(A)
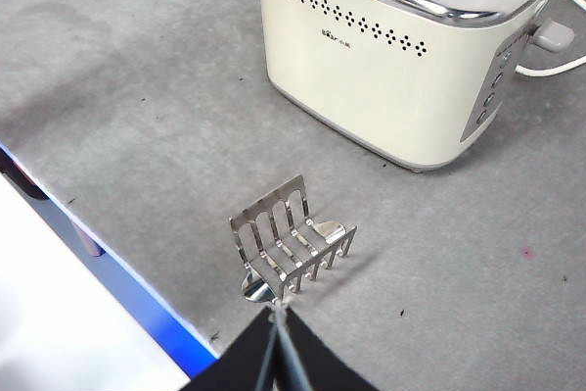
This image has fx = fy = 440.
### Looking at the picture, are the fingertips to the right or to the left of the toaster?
left

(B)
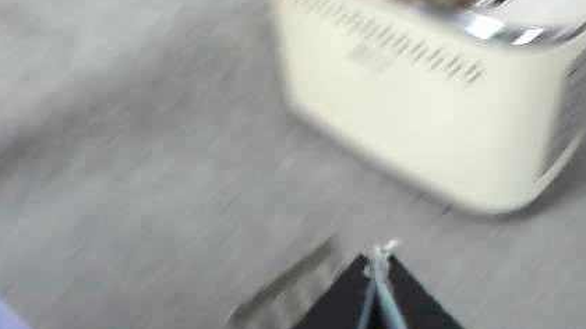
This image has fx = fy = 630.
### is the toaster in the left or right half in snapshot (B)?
right

